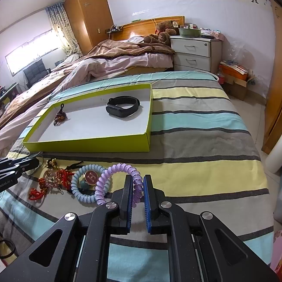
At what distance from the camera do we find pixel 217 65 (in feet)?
3.30

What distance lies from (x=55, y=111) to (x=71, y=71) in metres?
1.07

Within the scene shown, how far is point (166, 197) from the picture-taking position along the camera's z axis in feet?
0.44

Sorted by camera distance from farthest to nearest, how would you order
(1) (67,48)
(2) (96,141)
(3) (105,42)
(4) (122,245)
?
(1) (67,48) > (3) (105,42) > (2) (96,141) > (4) (122,245)

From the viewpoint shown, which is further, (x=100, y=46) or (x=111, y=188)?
(x=100, y=46)

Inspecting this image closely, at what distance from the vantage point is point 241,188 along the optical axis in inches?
4.61

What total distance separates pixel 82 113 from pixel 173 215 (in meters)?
0.28

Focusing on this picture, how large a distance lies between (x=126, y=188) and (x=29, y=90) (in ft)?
6.76

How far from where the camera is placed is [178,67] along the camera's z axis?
1.14m

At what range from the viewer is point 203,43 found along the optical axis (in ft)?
2.59

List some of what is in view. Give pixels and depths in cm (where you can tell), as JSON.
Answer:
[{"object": "black wristband", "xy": [123, 106]}, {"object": "blue spiral tie", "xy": [85, 188]}, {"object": "purple spiral hair tie", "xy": [114, 180]}, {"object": "lime-green shallow box", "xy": [94, 147], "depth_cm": 18.4}, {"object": "striped cover", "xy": [191, 134], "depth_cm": 18.6}, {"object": "beaded dark-red bracelet", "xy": [61, 116]}]

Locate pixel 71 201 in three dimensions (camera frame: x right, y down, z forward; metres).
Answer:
(-0.090, 0.079, 0.145)

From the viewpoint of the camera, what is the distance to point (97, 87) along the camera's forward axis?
0.38 meters

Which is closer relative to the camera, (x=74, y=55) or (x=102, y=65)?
(x=102, y=65)

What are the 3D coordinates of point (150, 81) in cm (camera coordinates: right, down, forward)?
(2.6, -15.8, 33.4)

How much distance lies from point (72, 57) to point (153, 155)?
9.370 ft

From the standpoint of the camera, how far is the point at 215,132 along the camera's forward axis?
0.588ft

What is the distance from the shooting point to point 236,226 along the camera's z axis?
9.1 centimetres
